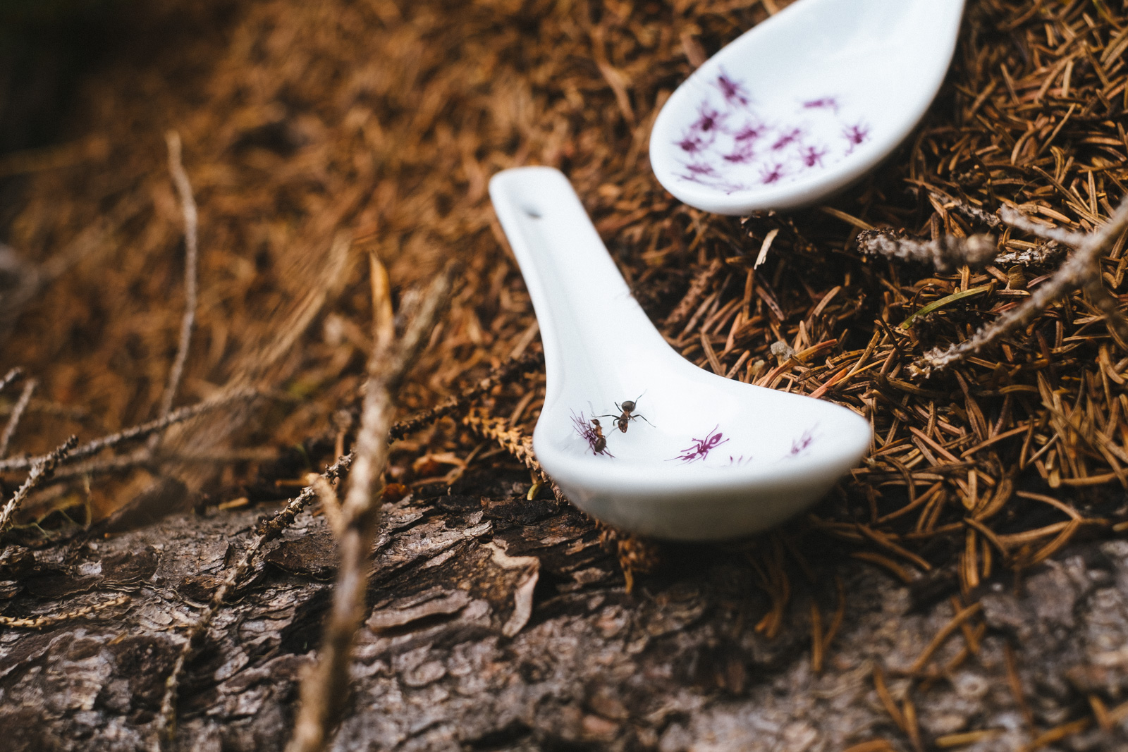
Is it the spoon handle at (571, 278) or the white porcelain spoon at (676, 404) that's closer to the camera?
The white porcelain spoon.
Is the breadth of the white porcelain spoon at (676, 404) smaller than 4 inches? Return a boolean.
True
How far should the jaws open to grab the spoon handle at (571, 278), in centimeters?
2.4 centimeters.
